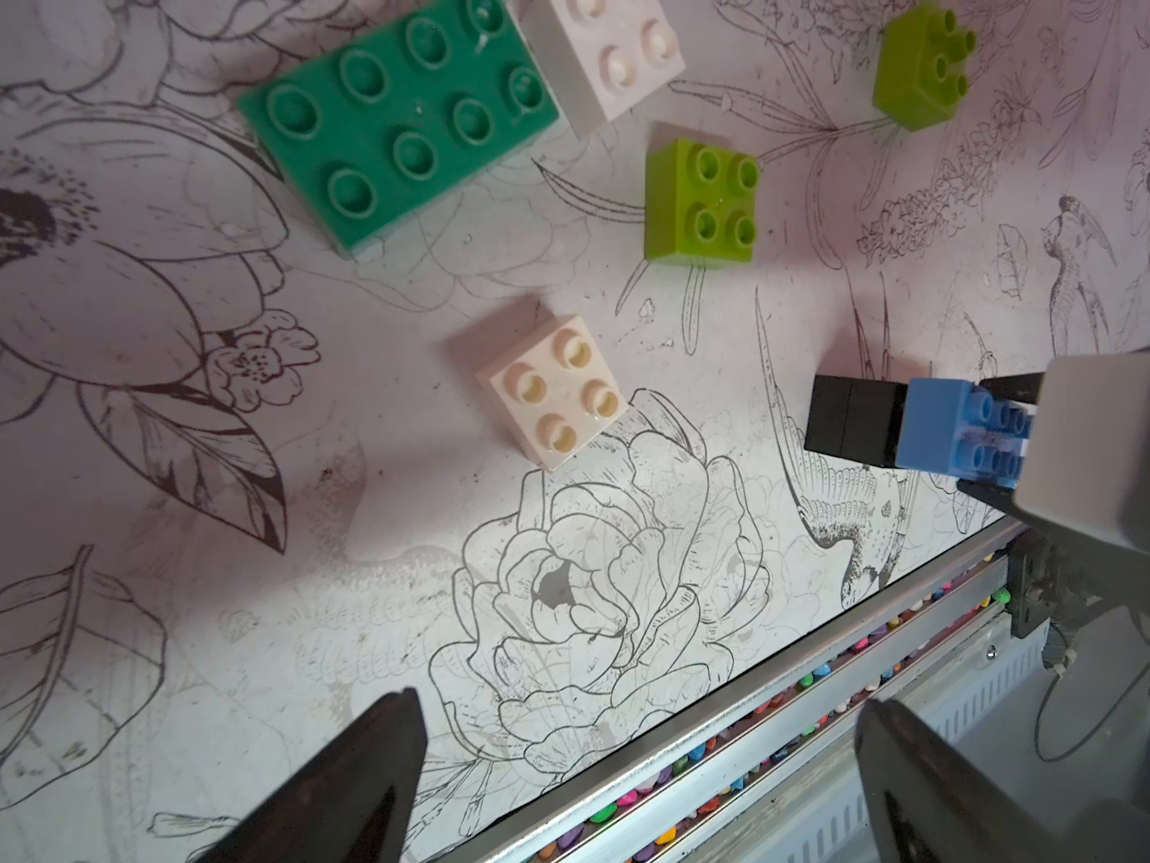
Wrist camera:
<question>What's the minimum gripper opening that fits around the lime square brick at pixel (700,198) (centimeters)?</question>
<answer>3.6</answer>
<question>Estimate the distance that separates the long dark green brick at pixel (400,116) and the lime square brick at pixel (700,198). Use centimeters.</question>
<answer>8.4</answer>
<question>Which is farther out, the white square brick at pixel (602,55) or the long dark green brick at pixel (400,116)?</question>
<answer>white square brick</answer>
